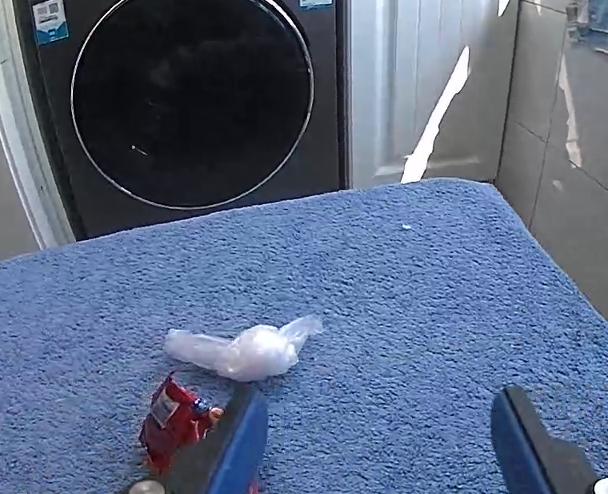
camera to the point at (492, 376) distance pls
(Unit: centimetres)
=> 30.2cm, roughly.
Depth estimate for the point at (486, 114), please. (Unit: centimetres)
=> Somewhere near 110.6cm.
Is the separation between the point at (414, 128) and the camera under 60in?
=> Yes
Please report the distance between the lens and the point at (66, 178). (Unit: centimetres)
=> Maybe 98.3cm.
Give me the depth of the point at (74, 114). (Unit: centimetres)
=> That's 87.0cm.
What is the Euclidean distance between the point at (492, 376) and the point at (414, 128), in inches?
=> About 34.7in.
